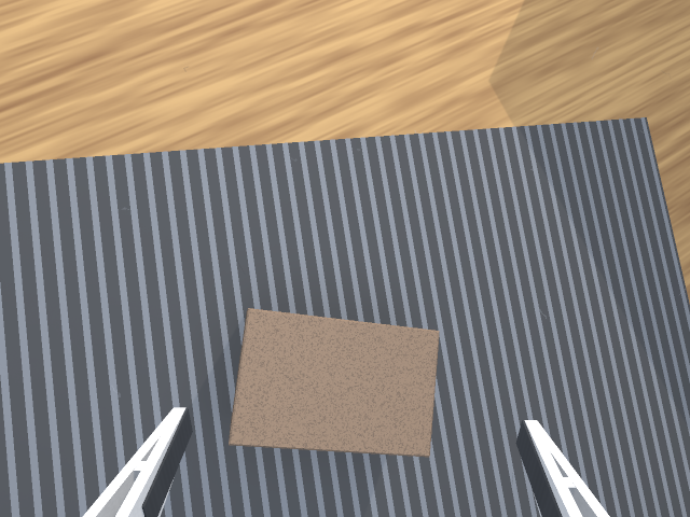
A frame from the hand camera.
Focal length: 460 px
Is the surface at x=92, y=335 farther from the camera than the surface at x=510, y=103, or is it the other way around? I think the surface at x=510, y=103.
Is the surface at x=188, y=32 farther from the camera than the box at x=334, y=386, or is it the other way around? I think the surface at x=188, y=32.
Is the surface at x=625, y=191 farther from the camera than the surface at x=43, y=150, or is it the other way around? I think the surface at x=625, y=191.
Looking at this photo, what's the depth of the surface at x=515, y=511? Somewhere near 0.277 m.
Is the surface at x=314, y=459 less than 0.6 m from the camera? Yes.
